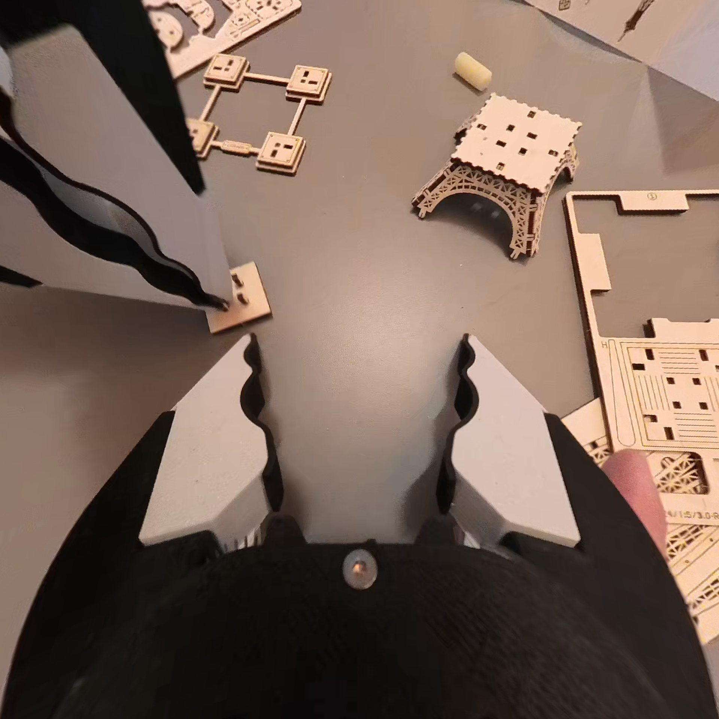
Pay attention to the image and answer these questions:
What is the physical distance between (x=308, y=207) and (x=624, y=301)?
0.176 meters

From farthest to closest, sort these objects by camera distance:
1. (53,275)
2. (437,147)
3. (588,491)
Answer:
(437,147) → (53,275) → (588,491)

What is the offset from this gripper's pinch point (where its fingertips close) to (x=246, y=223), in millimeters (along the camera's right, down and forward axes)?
(-66, -65, 23)

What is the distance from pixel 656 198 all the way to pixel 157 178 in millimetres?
235

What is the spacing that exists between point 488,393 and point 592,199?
0.155 m

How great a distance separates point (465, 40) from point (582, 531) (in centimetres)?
29.3

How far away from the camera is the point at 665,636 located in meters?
0.046

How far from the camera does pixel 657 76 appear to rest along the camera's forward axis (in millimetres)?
190

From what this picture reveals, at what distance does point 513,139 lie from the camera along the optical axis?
14.5 cm

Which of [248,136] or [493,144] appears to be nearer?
[493,144]

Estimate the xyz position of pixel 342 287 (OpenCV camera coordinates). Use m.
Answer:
(-0.009, -0.039, 0.162)

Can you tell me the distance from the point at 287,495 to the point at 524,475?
10.3 cm

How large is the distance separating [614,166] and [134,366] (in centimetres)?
28.8

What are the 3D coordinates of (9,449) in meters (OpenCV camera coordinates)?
(-0.170, 0.044, 0.147)

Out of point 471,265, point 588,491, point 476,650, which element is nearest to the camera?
point 476,650

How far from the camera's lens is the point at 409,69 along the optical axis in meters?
0.202

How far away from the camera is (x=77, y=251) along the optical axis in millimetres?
93

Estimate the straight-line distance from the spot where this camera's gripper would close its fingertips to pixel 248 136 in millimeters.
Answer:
151

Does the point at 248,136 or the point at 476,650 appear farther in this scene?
the point at 248,136

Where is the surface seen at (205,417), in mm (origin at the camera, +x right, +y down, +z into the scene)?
(-43, 16, 84)

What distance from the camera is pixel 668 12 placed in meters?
0.177

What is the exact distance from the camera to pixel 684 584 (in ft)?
0.386

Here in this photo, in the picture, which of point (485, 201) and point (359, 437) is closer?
point (359, 437)

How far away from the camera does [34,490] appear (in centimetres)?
14.1

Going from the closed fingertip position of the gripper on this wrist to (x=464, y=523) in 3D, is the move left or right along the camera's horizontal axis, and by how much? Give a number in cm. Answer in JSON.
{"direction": "right", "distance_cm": 2.5}

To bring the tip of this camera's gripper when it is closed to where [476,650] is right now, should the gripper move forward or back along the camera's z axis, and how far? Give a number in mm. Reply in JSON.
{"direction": "back", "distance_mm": 111}

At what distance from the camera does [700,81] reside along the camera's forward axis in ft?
0.514
